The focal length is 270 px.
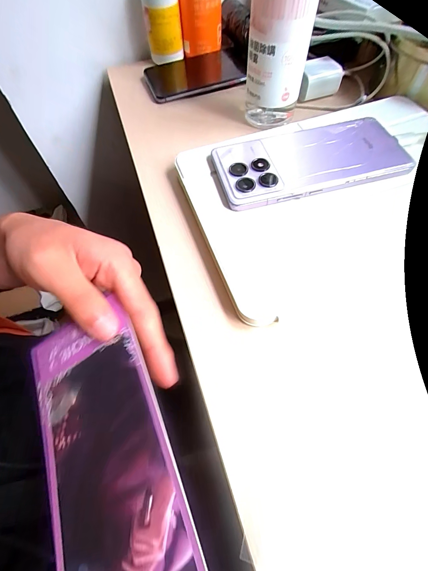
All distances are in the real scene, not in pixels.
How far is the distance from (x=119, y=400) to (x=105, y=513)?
48mm

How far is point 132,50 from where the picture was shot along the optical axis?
0.38m

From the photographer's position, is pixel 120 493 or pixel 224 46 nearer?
pixel 120 493

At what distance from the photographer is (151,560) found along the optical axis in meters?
0.11

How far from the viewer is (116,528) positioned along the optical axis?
0.393 feet

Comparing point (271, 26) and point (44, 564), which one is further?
point (44, 564)

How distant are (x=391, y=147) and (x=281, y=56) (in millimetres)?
123

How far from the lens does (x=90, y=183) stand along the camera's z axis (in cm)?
53.9

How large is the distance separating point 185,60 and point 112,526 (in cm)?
46.7

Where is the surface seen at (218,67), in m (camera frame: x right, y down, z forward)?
(0.007, -0.323, 0.405)

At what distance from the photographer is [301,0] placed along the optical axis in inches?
8.11

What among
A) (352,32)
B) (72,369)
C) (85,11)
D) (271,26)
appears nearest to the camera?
(72,369)

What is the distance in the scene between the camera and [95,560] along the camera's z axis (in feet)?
0.39

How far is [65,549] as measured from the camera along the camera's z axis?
125 mm

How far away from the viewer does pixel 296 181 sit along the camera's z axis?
8.57 inches

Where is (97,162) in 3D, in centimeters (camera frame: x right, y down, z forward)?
(-21.8, -22.9, 50.8)

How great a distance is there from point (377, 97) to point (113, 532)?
41.1 cm

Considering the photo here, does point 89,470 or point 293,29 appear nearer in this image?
point 89,470

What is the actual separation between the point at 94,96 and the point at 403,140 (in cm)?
41.7

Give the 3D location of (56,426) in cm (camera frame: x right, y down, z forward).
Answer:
(-8.9, 8.0, 15.4)

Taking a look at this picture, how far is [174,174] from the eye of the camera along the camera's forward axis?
260mm

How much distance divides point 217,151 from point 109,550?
0.27m

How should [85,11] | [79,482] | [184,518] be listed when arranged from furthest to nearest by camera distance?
[85,11]
[79,482]
[184,518]
